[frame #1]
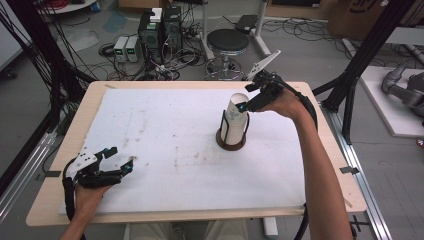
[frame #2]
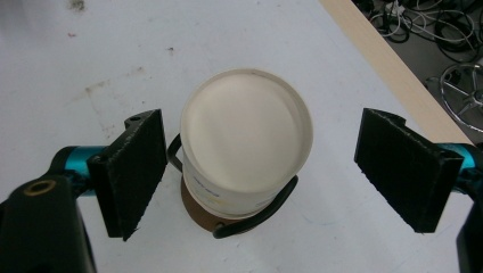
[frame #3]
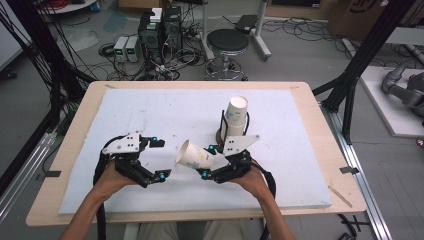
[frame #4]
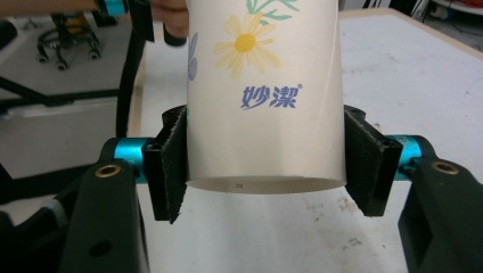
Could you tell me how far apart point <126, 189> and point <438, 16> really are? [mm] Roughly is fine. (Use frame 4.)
3002 millimeters.

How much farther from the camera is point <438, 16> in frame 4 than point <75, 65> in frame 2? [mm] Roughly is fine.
1888 millimeters.

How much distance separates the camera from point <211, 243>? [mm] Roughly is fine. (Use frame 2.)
261 millimeters.

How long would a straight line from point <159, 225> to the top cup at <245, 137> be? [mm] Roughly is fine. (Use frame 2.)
207 millimeters.

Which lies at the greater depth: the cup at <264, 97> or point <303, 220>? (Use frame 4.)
Point <303, 220>.

